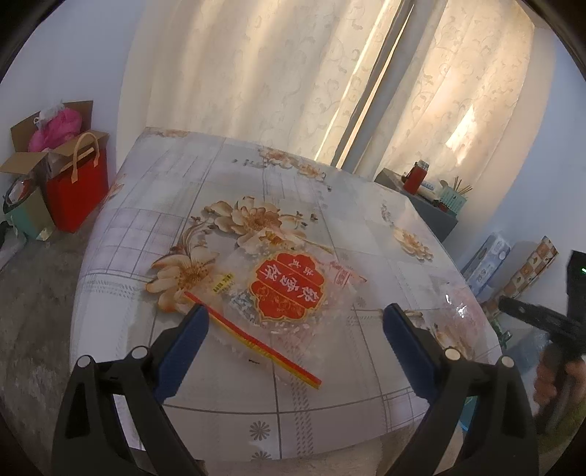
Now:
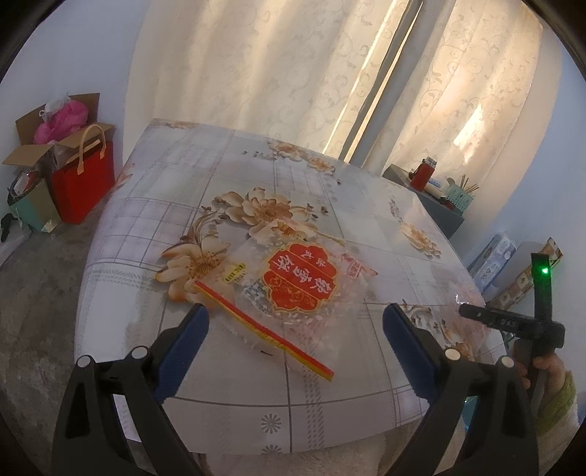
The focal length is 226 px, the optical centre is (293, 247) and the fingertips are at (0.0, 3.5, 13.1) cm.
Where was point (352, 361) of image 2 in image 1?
[340, 369]
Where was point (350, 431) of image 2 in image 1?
[340, 438]
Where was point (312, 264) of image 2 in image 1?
[299, 273]
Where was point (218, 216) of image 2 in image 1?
[207, 226]
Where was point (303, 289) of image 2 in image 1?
[290, 298]
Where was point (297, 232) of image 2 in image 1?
[285, 241]
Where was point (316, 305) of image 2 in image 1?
[304, 314]
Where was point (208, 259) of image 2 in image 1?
[197, 270]
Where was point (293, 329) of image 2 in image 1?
[281, 338]
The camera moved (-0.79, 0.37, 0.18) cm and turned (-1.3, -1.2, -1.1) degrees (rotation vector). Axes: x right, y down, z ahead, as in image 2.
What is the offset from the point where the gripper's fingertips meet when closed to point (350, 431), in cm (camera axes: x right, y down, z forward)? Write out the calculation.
In image 1: (340, 438)
Lens distortion: too large to triangulate
Estimated depth ~ 12.5 cm
Right of the camera ~ 4.4 cm
Down from the camera ~ 14.1 cm
Offset = (right, down, depth) - fingertips = (4.4, 14.1, 12.5) - (0.0, 3.5, 13.1) = (4.4, 10.6, -0.6) cm
Between the fingers? no
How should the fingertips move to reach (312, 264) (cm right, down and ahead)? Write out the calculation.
In image 1: (299, 273)
Lens distortion: small
Without the rotation = (299, 273) rotated by (1.3, 1.2, 1.1) degrees = (303, 268)
Parallax in x = 303 - 312 = -9 px, too small to triangulate
Estimated depth ~ 21.1 cm
Right of the camera = (x - centre x) * depth / focal length = (312 - 293) * 21.1 / 226 = 1.8 cm
Down from the camera = (y - centre y) * depth / focal length = (264 - 247) * 21.1 / 226 = 1.6 cm
Offset = (right, down, depth) - fingertips = (1.8, 1.6, 21.1) - (0.0, 3.5, 13.1) = (1.8, -1.9, 8.0) cm
Between the fingers? no
